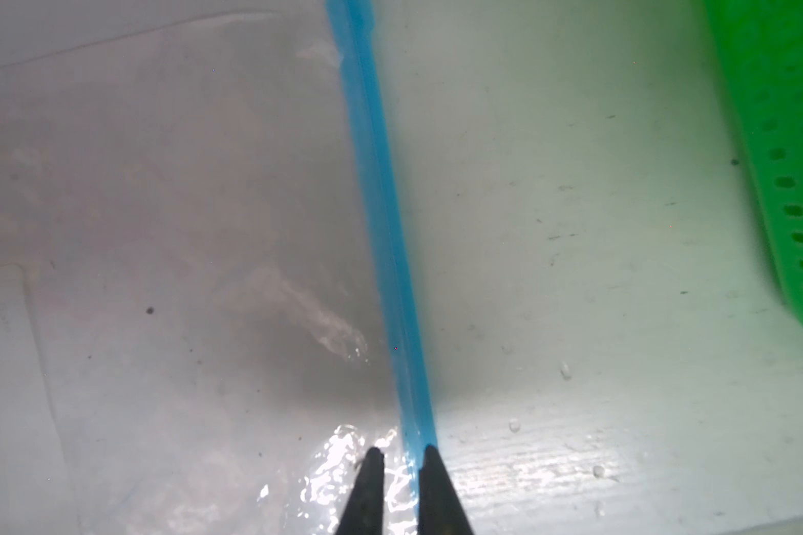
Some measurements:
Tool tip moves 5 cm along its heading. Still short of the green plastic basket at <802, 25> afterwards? no
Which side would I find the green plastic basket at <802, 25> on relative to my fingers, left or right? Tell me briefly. Right for the green plastic basket at <802, 25>.
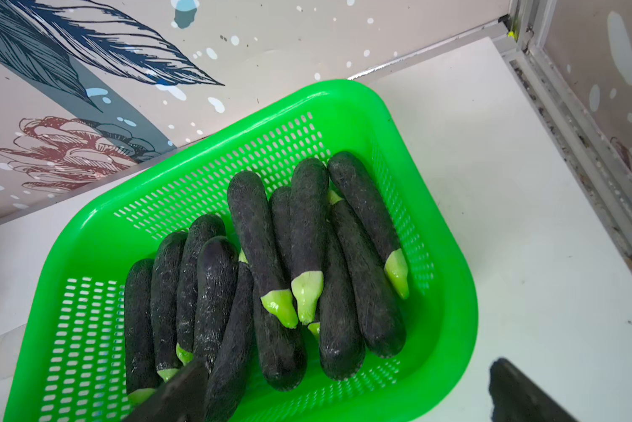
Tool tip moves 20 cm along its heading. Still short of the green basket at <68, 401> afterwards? no
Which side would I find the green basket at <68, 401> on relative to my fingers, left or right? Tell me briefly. Left for the green basket at <68, 401>.
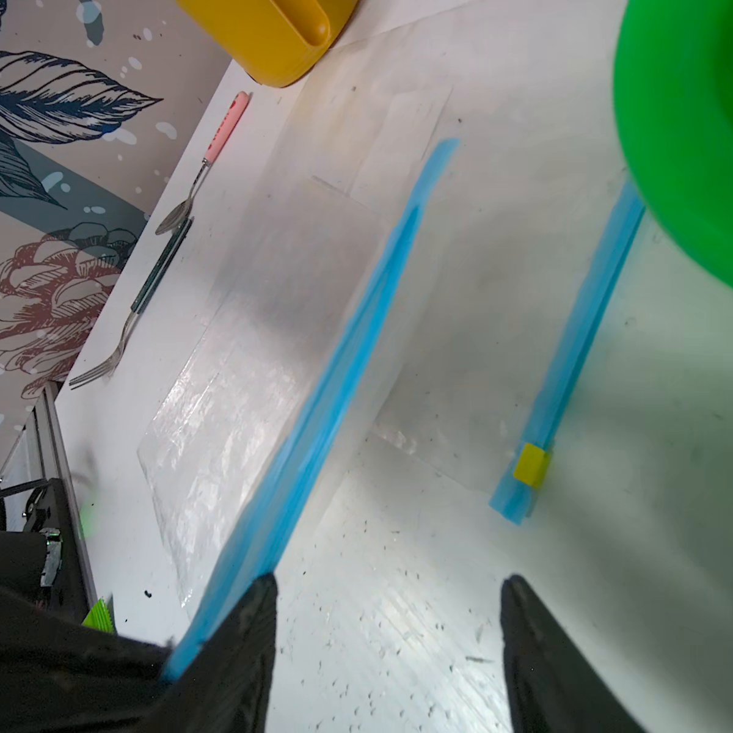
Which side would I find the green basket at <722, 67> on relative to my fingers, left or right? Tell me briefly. Right for the green basket at <722, 67>.
